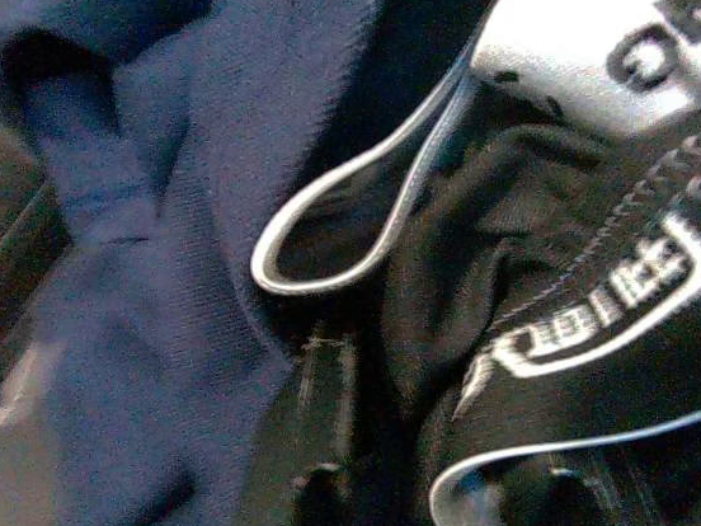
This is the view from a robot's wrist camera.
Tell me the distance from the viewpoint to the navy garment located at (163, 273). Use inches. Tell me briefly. Depth: 4.0 inches.
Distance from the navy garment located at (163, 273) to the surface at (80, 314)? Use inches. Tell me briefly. roughly 1.9 inches
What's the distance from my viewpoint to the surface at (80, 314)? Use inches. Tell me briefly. Estimated at 5.3 inches.
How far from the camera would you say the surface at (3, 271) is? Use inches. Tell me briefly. Depth: 8.5 inches.
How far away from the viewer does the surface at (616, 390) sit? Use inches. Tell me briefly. It's about 2.2 inches away.
